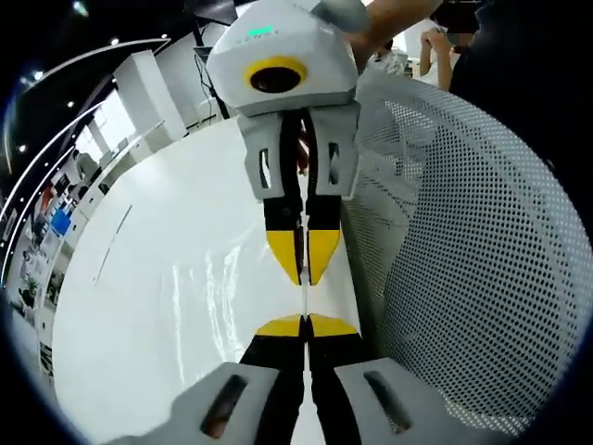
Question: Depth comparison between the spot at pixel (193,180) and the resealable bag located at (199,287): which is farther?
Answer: the spot at pixel (193,180)

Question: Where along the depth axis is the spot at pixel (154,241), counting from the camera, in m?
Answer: 0.303 metres

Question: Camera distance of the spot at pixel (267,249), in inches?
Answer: 9.4 inches

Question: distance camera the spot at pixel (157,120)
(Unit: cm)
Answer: 269.2 centimetres

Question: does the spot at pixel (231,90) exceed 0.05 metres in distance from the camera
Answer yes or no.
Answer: yes

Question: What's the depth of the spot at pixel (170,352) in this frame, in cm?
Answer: 16.3 centimetres

